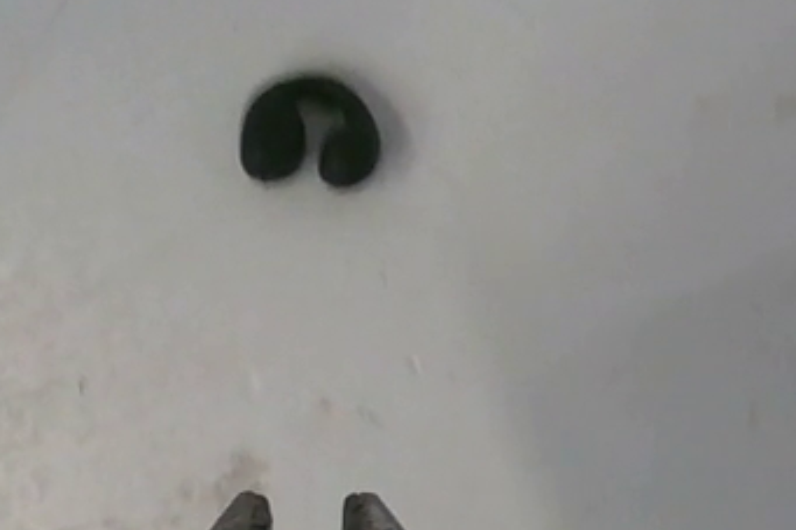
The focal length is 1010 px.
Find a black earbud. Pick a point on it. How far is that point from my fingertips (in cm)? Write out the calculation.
Where the fingertips would meet: at (302, 515), depth ≈ 14.9 cm
Black earbud: at (274, 117), depth ≈ 18.9 cm
Forward = object depth - fingertip depth = 18.9 - 14.9 = 4.0 cm
Right of the fingertips ≈ -0.5 cm
Down from the fingertips ≈ -7.0 cm
Straight-line distance = √(forward² + right² + down²) = √(4.0² + (-0.5)² + (-7.0)²) = 8.1 cm
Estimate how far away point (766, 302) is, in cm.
18.7
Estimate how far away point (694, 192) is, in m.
0.187
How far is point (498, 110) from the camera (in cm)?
19.0
